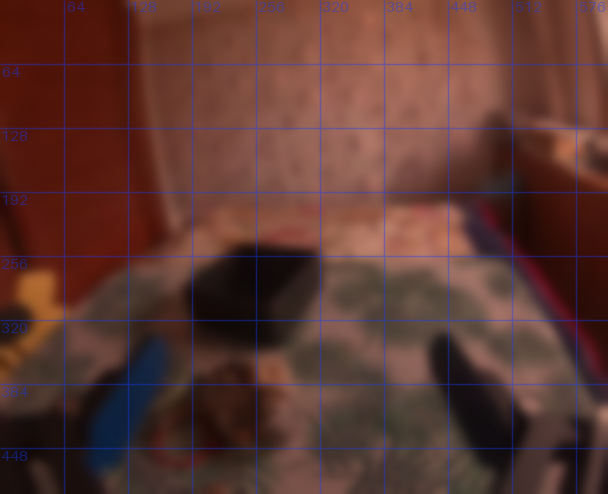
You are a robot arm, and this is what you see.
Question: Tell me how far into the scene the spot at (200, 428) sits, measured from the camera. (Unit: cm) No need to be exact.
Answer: 24

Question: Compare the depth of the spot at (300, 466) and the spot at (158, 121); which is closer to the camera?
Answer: spot at (300, 466)

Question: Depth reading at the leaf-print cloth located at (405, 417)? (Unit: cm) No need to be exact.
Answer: 23

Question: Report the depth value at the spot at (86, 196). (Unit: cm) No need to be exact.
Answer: 100

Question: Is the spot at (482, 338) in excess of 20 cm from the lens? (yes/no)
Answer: Yes.

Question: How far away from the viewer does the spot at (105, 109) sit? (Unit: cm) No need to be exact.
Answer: 106

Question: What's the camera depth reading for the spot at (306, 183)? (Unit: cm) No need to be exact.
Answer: 222

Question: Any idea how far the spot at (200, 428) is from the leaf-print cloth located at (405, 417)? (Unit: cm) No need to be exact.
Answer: 18

